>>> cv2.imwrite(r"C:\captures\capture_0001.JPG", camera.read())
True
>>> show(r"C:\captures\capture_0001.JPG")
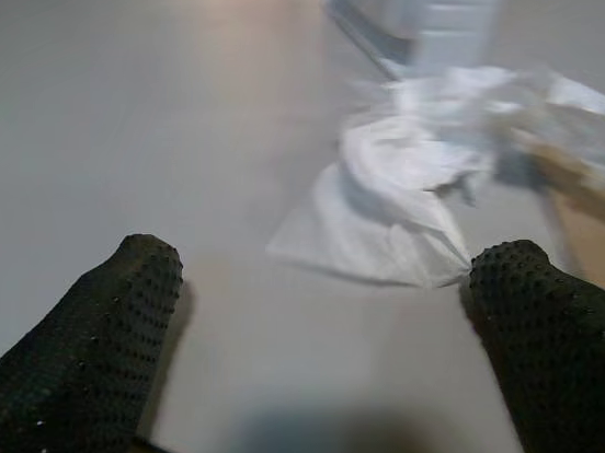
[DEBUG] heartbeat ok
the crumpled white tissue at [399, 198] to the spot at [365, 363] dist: 4.2 centimeters
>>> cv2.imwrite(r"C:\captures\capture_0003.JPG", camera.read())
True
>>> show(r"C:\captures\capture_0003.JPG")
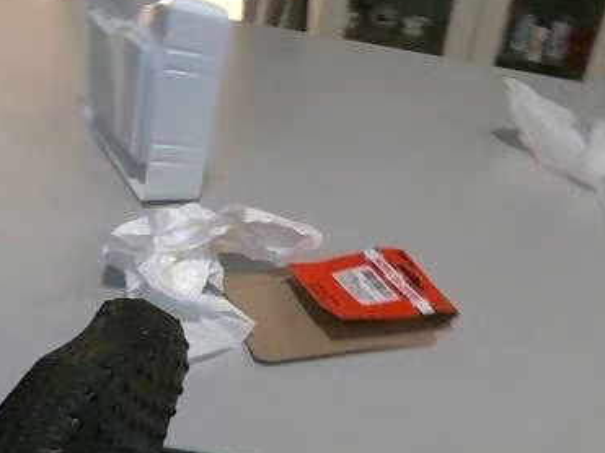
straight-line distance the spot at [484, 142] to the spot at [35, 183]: 33.6 centimeters
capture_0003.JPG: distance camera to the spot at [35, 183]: 35.6 centimeters
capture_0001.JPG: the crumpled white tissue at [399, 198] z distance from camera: 11.2 centimeters
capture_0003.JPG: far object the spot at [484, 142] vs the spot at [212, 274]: the spot at [484, 142]
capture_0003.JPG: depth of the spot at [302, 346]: 25.4 centimeters
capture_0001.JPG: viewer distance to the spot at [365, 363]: 9.3 centimeters
